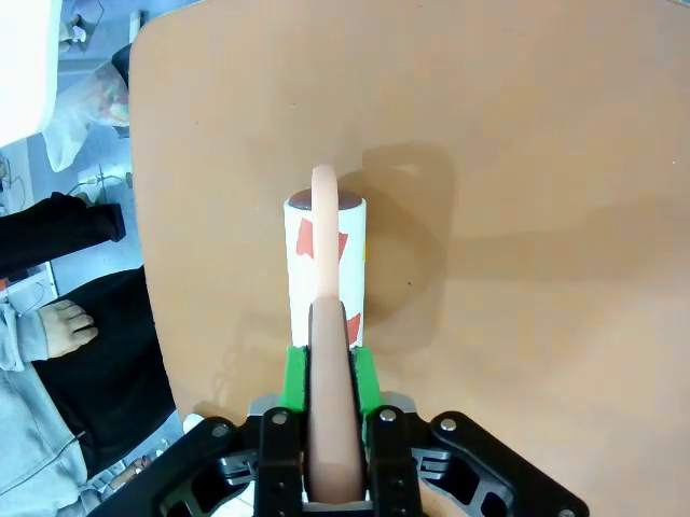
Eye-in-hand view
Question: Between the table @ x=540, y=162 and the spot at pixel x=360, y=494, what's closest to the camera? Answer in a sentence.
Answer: From the camera's viewpoint, the closer of the table @ x=540, y=162 and the spot at pixel x=360, y=494 is the spot at pixel x=360, y=494.

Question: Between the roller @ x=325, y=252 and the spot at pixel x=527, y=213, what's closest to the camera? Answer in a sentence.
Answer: From the camera's viewpoint, the closer of the roller @ x=325, y=252 and the spot at pixel x=527, y=213 is the roller @ x=325, y=252.

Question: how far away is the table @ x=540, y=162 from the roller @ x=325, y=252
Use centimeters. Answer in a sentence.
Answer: The actual distance between the roller @ x=325, y=252 and the table @ x=540, y=162 is close to 11.8 centimeters.

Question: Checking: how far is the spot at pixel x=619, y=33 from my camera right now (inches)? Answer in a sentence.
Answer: From where the picture was taken, the spot at pixel x=619, y=33 is about 5.2 inches away.

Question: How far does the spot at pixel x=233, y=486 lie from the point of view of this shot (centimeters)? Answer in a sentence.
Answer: Relative to the camera, the spot at pixel x=233, y=486 sits at a depth of 10.1 centimeters.

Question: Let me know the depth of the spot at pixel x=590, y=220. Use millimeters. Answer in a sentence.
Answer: Relative to the camera, the spot at pixel x=590, y=220 sits at a depth of 173 millimeters.

